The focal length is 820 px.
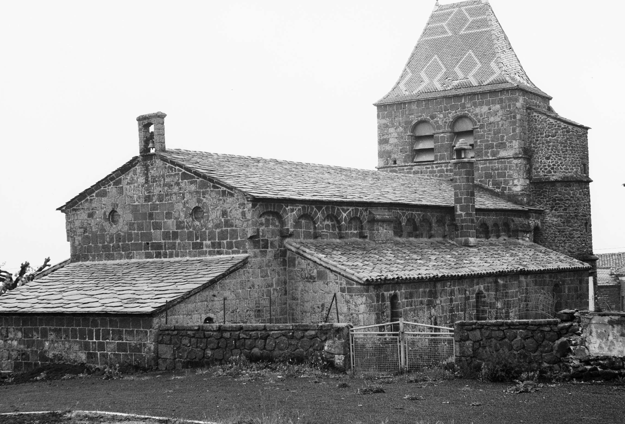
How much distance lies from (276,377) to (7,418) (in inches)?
220

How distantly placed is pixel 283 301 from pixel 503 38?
2223cm

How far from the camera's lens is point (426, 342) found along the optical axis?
1726 centimetres

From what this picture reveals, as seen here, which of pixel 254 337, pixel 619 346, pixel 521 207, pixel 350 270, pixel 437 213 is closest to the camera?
pixel 619 346

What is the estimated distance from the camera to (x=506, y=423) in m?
11.0

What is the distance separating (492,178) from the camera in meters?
38.0

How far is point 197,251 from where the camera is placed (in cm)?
2387

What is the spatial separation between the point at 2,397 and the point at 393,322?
9779 mm

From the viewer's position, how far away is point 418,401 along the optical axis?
43.9 feet

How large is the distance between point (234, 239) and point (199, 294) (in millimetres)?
2723

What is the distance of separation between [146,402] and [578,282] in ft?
77.5

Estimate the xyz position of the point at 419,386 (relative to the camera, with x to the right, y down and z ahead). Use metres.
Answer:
(1.98, 3.22, 15.01)

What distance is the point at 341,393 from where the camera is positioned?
14.4 m

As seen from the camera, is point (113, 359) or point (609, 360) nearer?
point (609, 360)

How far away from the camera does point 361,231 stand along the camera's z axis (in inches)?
1053

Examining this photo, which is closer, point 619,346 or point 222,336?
point 619,346

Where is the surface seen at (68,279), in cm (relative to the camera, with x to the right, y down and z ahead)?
(-719, 200, 2437)

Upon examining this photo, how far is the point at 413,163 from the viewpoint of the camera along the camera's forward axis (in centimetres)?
3938

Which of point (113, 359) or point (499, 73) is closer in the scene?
point (113, 359)

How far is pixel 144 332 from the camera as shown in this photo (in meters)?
19.3

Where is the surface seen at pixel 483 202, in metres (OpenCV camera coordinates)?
(7.20, -0.42, 34.19)

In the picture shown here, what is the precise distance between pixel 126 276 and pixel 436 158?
64.0 ft

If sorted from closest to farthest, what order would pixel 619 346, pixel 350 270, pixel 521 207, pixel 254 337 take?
pixel 619 346 → pixel 254 337 → pixel 350 270 → pixel 521 207
